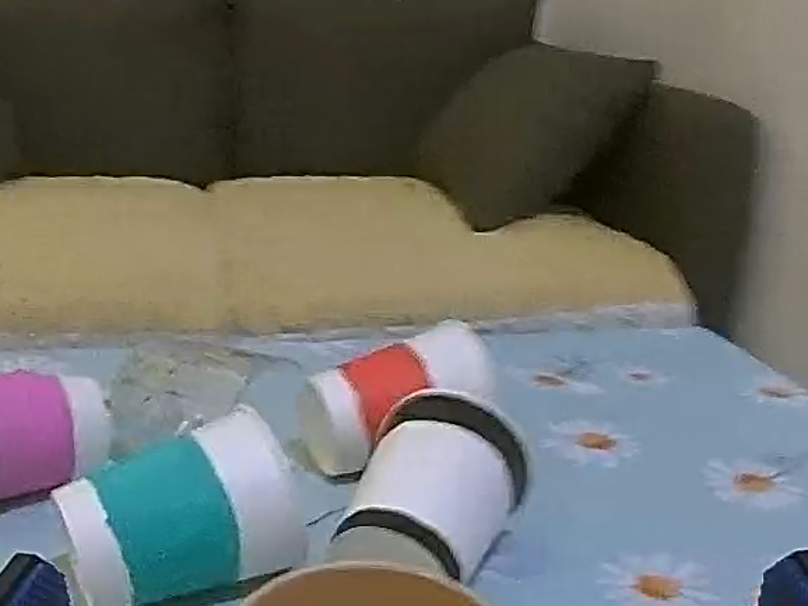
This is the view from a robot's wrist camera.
depth at the teal-banded cup ... 32 cm
the teal-banded cup - width ... 6 cm
